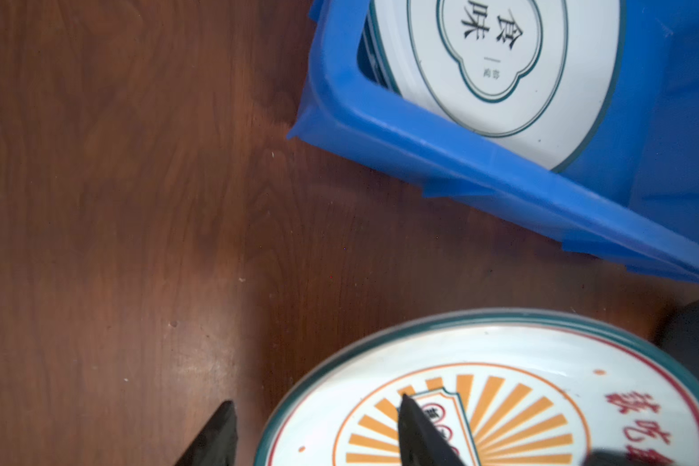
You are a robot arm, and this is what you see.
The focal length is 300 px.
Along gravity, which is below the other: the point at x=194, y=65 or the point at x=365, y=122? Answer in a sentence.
It's the point at x=194, y=65.
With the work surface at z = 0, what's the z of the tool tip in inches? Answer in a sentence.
I'd estimate 4.0 inches.
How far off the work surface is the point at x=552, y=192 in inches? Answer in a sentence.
It's 3.9 inches up.
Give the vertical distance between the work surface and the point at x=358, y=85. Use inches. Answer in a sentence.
Its height is 3.8 inches.
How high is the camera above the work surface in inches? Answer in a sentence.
The camera is at 7.3 inches.
